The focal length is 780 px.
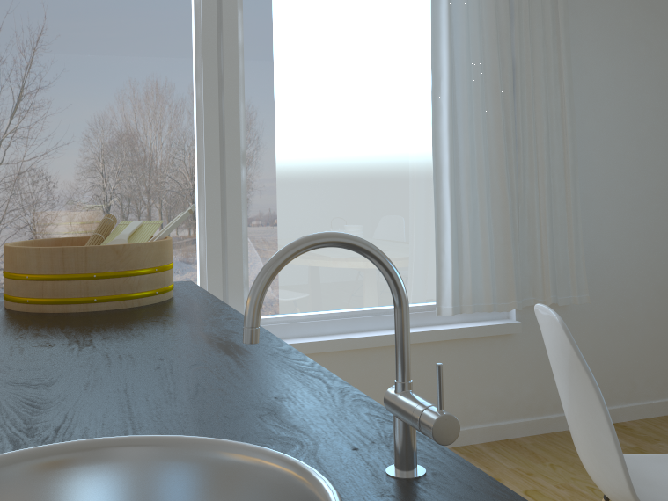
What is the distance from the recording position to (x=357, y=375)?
11.4 ft

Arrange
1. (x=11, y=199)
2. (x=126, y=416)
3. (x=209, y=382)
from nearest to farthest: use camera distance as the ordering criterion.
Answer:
1. (x=126, y=416)
2. (x=209, y=382)
3. (x=11, y=199)

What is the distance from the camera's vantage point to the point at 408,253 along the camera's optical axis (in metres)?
3.61

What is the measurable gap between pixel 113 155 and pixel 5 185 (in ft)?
1.39

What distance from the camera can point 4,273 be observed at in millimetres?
1714

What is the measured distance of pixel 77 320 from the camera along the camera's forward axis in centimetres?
154

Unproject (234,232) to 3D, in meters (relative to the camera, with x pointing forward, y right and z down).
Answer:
(3.29, -0.42, -0.08)

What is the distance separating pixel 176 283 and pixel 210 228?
1176mm

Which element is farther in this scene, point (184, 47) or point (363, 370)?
point (363, 370)

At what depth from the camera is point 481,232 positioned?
350 cm

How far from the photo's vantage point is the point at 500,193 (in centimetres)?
352

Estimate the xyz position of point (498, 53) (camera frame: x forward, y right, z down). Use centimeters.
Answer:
(348, 75, -90)

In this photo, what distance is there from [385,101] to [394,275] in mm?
2919

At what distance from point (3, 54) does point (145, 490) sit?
2619mm

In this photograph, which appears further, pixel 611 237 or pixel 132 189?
pixel 611 237

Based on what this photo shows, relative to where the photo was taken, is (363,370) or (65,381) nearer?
(65,381)

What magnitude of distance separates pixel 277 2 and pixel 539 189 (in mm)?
1477

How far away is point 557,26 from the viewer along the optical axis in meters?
3.63

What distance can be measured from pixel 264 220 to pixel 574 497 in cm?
163

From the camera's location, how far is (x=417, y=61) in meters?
3.56

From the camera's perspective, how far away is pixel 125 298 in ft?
5.51

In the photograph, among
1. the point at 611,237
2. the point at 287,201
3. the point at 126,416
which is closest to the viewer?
the point at 126,416

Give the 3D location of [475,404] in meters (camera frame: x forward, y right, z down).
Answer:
(3.67, 0.65, 0.70)
